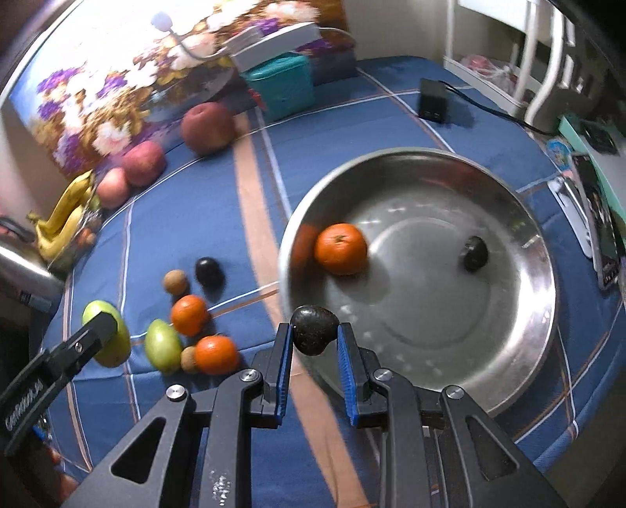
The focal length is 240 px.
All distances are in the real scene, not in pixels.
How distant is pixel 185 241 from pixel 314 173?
158 mm

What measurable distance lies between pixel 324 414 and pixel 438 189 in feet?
0.724

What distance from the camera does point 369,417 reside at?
6.6cm

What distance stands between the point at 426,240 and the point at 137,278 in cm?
32.3

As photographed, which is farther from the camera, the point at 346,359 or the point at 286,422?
the point at 286,422

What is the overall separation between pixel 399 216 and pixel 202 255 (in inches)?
7.68

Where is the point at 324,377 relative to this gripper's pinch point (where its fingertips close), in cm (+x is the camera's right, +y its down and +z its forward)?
(0.7, 3.1, 1.0)

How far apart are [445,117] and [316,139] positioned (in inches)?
7.29

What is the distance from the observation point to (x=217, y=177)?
26.5 cm

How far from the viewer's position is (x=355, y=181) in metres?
0.198

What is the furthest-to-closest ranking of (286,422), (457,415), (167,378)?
(167,378), (286,422), (457,415)

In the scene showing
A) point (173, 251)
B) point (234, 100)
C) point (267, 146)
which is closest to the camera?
point (173, 251)

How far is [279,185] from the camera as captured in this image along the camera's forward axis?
0.238 metres

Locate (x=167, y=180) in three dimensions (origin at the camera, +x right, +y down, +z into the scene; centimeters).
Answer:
(-21.5, -13.2, 29.4)

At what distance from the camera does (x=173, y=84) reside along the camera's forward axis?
9.51 inches

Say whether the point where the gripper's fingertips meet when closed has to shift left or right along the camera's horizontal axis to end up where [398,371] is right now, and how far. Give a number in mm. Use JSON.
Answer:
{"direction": "right", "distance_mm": 63}

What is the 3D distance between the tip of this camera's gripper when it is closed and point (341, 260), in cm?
6.2

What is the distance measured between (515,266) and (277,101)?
0.336 metres

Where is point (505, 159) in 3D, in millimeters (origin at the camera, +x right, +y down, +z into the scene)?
(241, -136, 203)

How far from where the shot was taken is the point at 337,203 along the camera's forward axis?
0.651 ft

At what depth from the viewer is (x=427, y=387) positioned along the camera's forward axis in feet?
0.487

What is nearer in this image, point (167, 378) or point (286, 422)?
point (286, 422)

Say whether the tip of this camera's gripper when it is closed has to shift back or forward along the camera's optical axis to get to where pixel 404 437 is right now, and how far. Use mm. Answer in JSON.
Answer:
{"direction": "back", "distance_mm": 80}

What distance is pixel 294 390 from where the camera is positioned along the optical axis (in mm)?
167

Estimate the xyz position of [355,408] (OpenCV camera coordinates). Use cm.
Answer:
(1.4, 4.6, 6.9)

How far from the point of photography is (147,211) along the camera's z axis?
0.916ft
